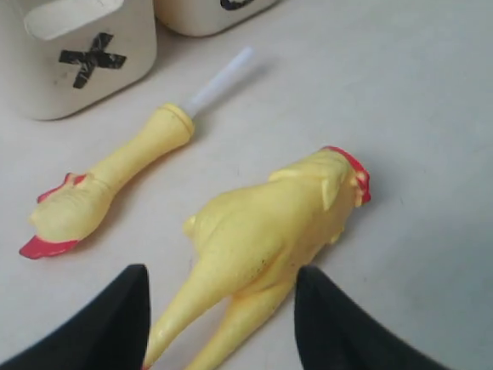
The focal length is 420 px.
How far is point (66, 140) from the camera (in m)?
0.383
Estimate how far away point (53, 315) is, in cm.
29.9
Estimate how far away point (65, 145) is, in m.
0.380
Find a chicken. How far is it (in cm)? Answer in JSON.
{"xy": [256, 233], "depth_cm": 23.7}
